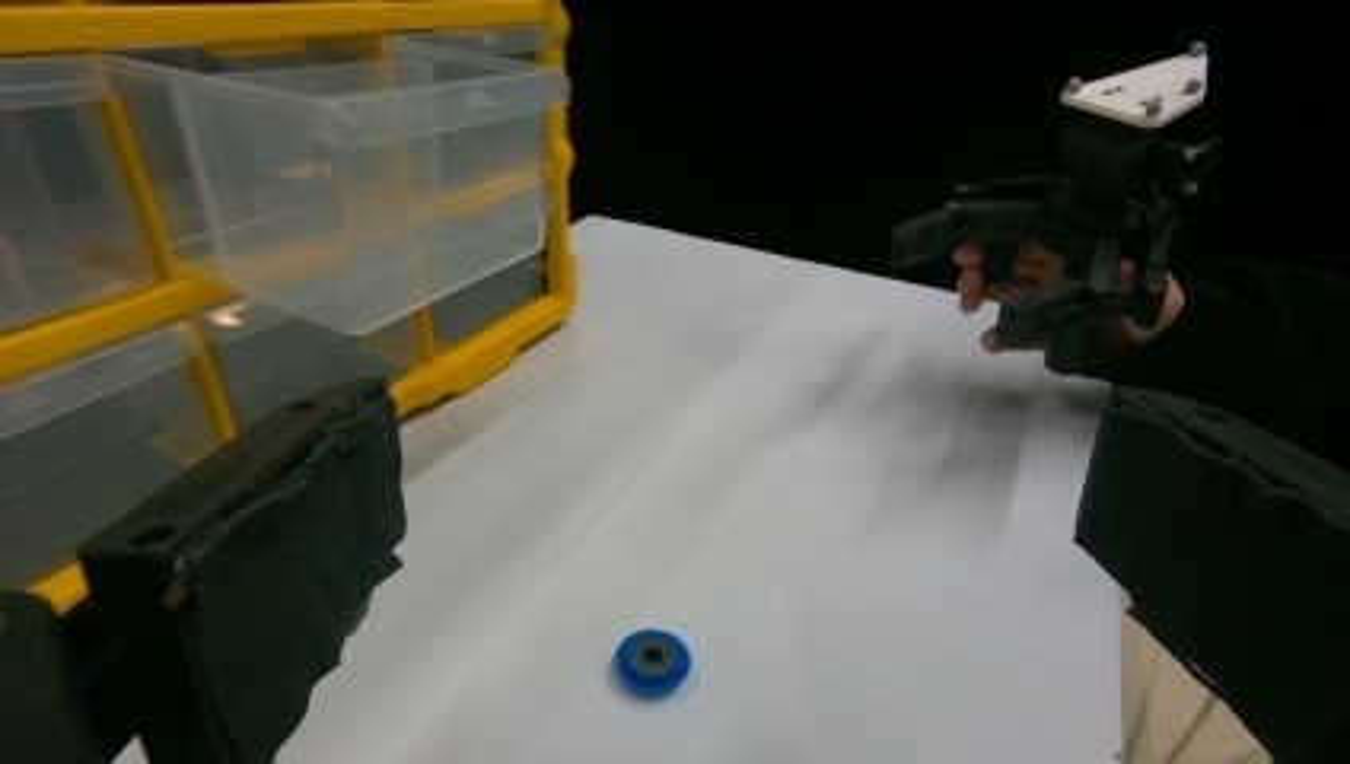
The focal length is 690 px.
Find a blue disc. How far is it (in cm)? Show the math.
Location: (654, 660)
Edge pixels: (616, 663), (689, 663)
Size in pixels = 689 - 616 = 73 px
Physical size ≈ 2.8 cm
Distance = focal length × physical size / size in pixels = 690 × 2.8 / 73 = 26.5 cm
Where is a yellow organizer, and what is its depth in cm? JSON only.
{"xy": [198, 294], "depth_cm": 27.5}
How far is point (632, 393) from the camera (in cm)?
43.8
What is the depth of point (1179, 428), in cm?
7.9
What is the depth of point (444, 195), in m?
0.26
